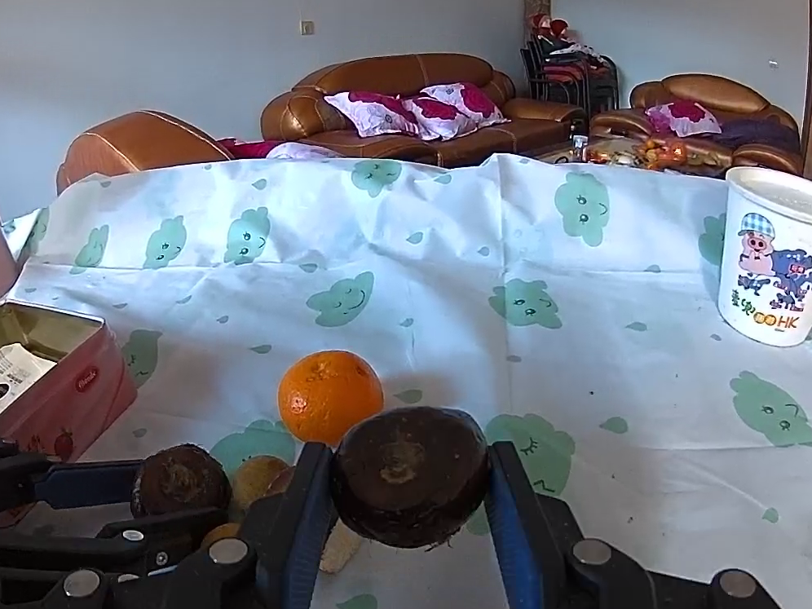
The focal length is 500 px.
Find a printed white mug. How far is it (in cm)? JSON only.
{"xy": [790, 227], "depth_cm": 22.2}
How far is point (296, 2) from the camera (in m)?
2.487
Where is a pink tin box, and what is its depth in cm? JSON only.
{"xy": [65, 411], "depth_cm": 20.9}
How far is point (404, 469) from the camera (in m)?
0.108
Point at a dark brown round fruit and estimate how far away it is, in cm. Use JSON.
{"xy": [409, 473], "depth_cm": 10.7}
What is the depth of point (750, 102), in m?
2.721
